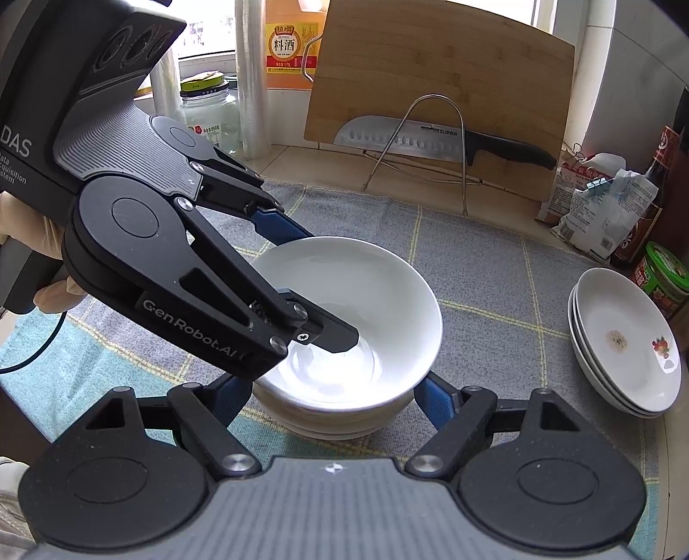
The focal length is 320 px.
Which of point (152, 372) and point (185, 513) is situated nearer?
point (185, 513)

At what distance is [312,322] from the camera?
126 mm

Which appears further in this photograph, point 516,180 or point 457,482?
point 516,180

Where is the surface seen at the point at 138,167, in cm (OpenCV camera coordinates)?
(-7.2, -4.7, 9.5)

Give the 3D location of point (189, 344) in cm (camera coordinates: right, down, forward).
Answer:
(-4.2, 1.4, 8.7)

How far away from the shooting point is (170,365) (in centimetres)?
23.8

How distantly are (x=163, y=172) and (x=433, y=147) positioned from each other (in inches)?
13.86

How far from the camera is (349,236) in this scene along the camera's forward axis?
351mm

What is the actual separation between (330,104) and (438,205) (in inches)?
7.95

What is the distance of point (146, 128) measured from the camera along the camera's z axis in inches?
4.45

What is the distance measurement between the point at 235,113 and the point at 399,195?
295 millimetres

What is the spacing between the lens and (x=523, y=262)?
34.1cm

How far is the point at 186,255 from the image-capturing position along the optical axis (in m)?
0.09

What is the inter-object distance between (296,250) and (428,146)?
294 mm

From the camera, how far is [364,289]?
17.4cm

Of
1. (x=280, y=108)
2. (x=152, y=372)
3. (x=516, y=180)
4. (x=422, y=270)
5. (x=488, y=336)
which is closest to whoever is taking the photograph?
(x=152, y=372)

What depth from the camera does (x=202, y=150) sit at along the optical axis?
0.488ft

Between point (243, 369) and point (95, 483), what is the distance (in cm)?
6.3

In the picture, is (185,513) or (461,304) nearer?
(185,513)

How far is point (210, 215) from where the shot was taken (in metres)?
0.37

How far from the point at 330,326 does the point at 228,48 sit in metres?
0.72

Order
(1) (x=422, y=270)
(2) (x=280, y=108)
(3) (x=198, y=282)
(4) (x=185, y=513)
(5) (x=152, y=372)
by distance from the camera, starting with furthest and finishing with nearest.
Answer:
(2) (x=280, y=108) > (1) (x=422, y=270) > (5) (x=152, y=372) > (3) (x=198, y=282) > (4) (x=185, y=513)

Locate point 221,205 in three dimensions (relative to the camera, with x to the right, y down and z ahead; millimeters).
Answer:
(-61, -49, 162)
